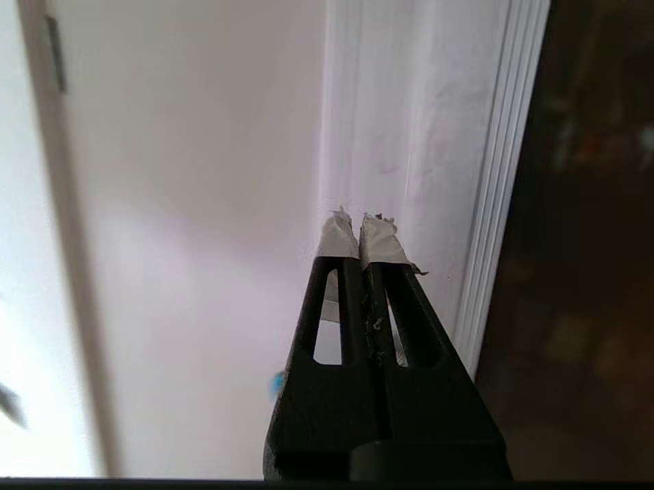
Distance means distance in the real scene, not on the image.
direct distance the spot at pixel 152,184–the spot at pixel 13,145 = 13.1 inches
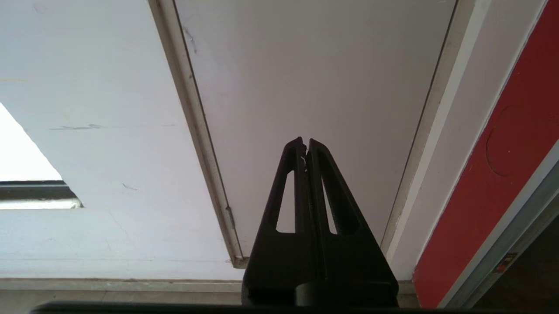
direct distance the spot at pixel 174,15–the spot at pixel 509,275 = 37.0 inches
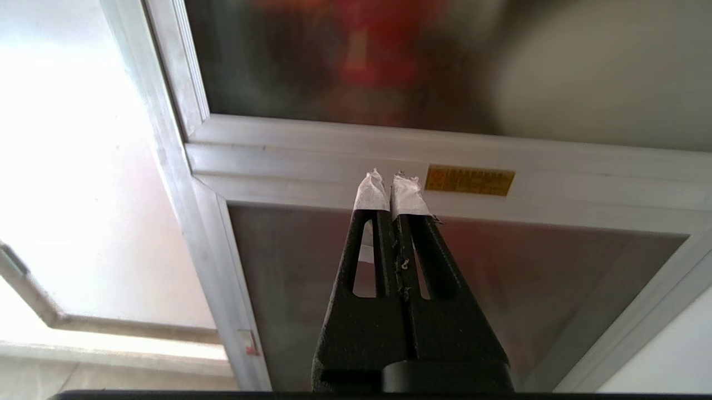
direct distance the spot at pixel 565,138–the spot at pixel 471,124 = 4.0 inches
